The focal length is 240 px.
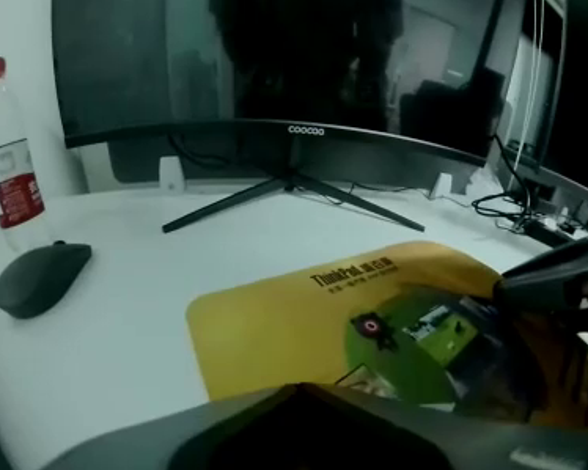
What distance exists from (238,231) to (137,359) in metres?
0.169

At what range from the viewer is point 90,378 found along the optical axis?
0.301 feet

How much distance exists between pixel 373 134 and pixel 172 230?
27.2 cm

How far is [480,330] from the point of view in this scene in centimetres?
14.4

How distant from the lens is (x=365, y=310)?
0.524 feet

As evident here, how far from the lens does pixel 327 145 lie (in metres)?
0.396

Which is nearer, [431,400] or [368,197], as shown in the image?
[431,400]

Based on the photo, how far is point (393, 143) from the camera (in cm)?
30.3

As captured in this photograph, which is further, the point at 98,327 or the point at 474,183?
the point at 474,183

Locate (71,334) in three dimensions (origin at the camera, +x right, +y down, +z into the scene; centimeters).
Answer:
(-15.1, 6.1, 11.5)

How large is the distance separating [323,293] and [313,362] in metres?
0.062

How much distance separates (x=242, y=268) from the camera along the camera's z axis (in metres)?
0.198

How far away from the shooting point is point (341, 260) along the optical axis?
220 mm

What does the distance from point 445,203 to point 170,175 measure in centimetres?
53.3

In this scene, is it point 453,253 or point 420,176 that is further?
point 420,176

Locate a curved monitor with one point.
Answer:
(252, 14)

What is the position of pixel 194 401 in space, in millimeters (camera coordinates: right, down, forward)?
(-49, 80, 93)

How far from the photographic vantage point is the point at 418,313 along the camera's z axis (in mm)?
159
